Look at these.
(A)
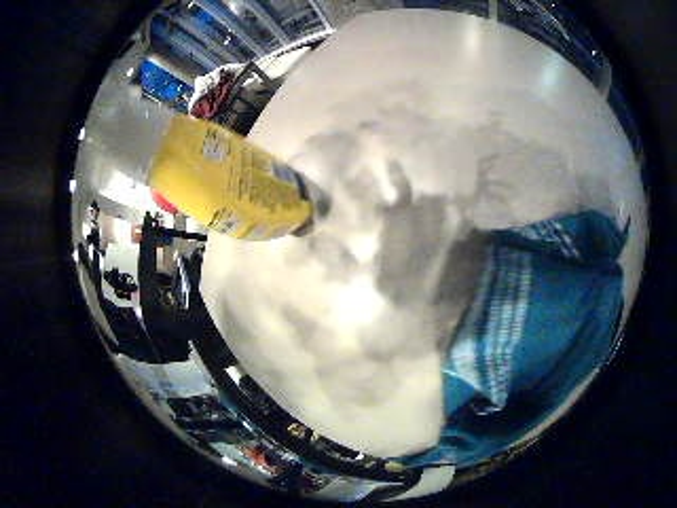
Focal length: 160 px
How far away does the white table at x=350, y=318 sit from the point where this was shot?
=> 5.3 inches
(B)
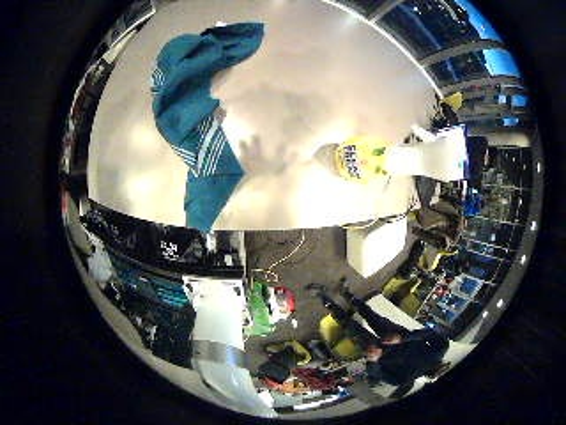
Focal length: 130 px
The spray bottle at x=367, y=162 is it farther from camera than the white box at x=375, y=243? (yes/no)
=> No
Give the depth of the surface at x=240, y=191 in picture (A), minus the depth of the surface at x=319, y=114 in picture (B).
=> -8.7 inches
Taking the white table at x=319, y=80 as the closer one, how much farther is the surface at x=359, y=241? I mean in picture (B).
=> 24.5 inches
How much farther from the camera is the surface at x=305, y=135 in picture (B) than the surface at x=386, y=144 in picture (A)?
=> 5.7 inches
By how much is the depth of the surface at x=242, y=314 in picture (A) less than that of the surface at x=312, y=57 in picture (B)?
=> 4.2 inches
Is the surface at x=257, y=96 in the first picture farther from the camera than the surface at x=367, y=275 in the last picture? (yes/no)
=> Yes
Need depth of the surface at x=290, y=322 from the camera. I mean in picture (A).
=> 6.2 inches
